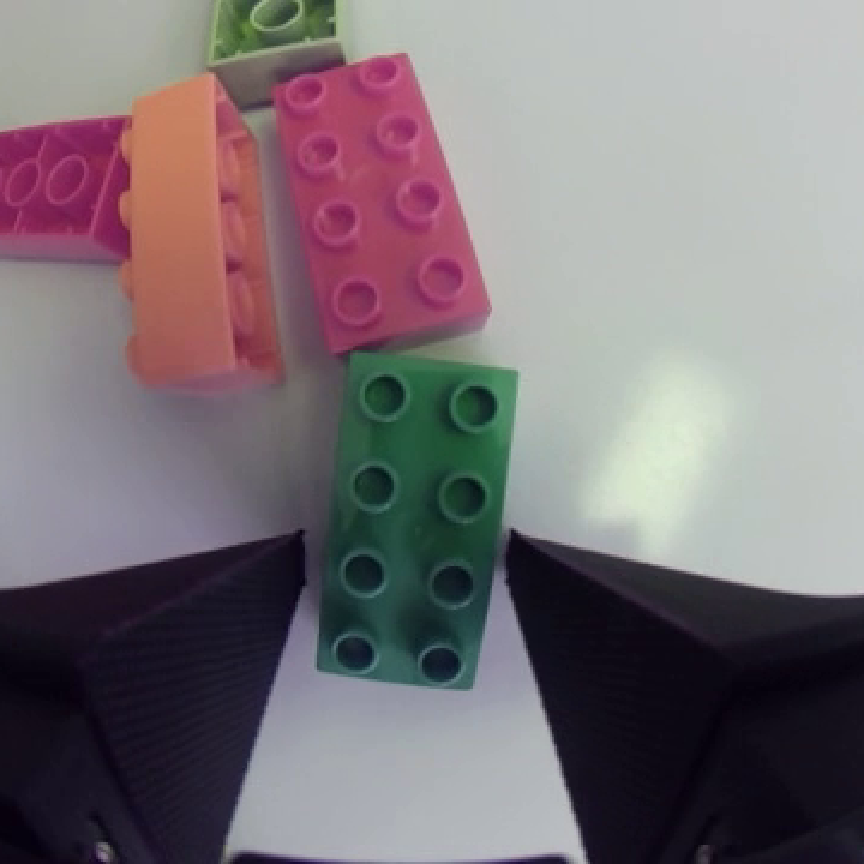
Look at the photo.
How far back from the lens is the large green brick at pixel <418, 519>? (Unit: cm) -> About 10.1 centimetres from the camera.
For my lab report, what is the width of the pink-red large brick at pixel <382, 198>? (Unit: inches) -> My estimate is 1.2 inches.
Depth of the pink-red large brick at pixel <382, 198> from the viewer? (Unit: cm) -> I'd say 10.0 centimetres.
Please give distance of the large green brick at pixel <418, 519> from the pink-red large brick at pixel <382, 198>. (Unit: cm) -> Best guess: 6.2 centimetres.
